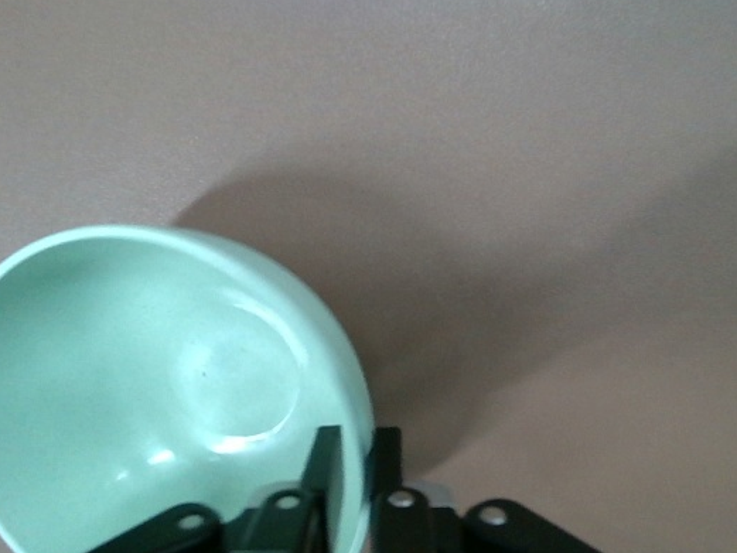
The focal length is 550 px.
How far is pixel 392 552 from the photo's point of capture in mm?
95

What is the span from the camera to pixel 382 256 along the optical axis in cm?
19.7

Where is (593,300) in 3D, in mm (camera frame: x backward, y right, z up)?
(-191, 80, -8)

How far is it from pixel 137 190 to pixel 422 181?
10.3 centimetres

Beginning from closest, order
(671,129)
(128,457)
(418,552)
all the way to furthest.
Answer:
(418,552) < (671,129) < (128,457)

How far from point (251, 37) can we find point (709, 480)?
0.761 feet

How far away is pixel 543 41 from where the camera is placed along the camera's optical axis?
0.172 meters

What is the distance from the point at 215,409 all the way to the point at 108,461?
39mm

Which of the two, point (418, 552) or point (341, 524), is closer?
point (418, 552)

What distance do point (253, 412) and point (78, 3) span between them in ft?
0.511

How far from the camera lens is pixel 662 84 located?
17.0 centimetres

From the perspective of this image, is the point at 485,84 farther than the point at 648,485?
No

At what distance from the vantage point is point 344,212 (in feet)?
0.639

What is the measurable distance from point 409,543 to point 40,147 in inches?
7.46

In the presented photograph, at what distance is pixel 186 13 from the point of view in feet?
0.604

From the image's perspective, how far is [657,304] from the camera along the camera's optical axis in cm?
18.8

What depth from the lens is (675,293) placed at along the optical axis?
18.6cm

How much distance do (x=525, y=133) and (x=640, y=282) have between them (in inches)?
2.60

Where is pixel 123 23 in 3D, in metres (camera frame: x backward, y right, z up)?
(-0.188, -0.084, 0.087)

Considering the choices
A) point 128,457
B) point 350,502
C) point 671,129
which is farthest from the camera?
point 128,457

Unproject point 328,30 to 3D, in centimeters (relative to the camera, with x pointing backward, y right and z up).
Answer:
(-17.9, -1.3, 8.2)

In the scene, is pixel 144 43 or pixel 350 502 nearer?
pixel 350 502

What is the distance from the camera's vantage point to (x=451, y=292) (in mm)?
197
